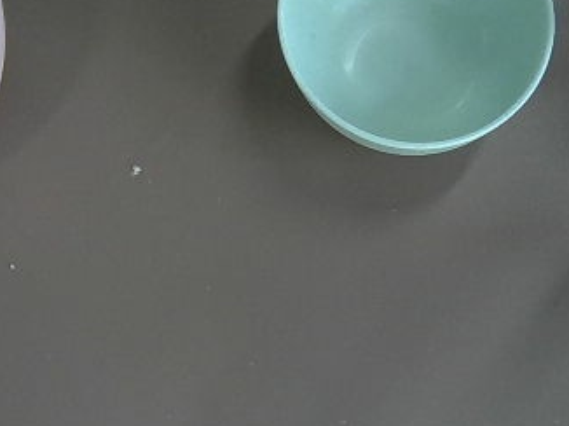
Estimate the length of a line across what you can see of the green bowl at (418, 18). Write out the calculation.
Actual size ~ 13.3 cm
Edge pixels: (278, 28), (554, 28)
Apparent size = 554 - 278 = 276 px
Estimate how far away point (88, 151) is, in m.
0.433
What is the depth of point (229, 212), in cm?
43.0
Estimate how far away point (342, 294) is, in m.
0.426
